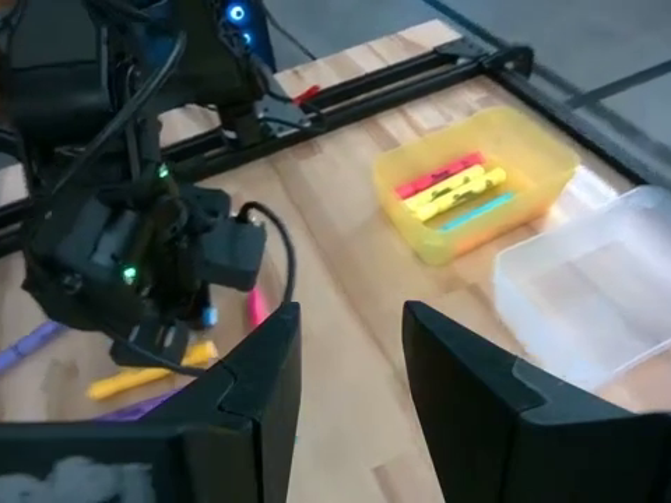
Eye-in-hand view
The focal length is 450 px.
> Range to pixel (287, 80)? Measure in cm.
73.2 cm
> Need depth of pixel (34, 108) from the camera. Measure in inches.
9.6 in
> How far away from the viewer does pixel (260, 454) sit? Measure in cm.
6.4 cm
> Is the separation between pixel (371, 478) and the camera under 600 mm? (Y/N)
Y
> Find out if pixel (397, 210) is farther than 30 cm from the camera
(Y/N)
Y
